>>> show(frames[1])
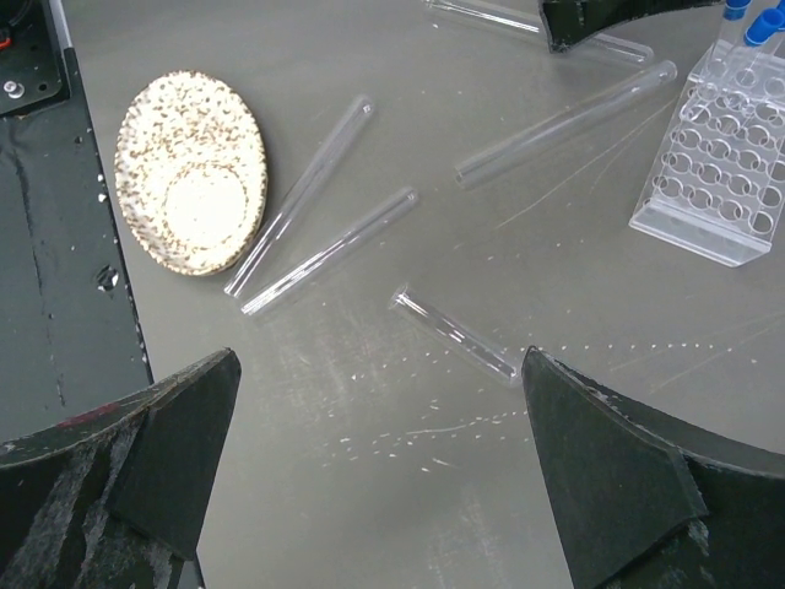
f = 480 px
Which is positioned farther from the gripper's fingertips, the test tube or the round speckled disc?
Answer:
the round speckled disc
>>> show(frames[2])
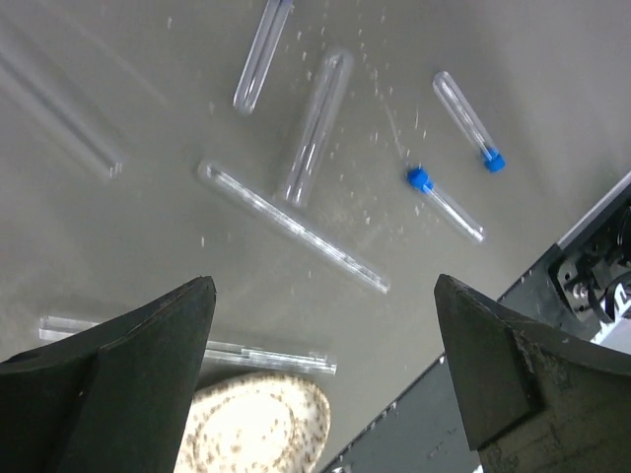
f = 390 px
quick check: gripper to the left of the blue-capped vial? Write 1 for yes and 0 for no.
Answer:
1
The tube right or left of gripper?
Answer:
right
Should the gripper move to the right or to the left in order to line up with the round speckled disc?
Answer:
left
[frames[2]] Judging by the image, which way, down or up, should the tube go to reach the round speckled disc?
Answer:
down
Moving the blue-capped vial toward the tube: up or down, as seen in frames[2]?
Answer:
up
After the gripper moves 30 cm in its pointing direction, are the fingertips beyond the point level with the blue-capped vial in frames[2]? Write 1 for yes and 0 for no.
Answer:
1
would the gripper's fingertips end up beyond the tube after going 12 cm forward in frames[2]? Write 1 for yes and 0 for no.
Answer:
0
